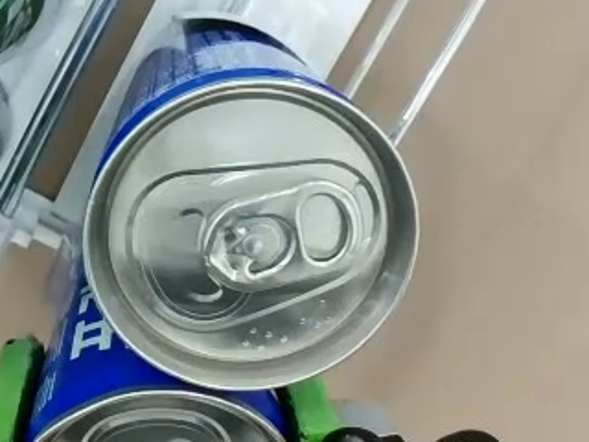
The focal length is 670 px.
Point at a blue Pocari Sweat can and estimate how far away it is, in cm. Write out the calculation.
Position in the image: (253, 225)
Edge pixels: (130, 346), (343, 97)
Apparent span = √((343 - 130)² + (346 - 97)²) = 328 px
Real span ≈ 4.9 cm
Depth = focal length · real span / apparent span = 670 · 4.9 / 328 = 10.0 cm
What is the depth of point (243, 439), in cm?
10.6
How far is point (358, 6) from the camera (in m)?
0.22
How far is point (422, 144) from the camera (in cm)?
24.6
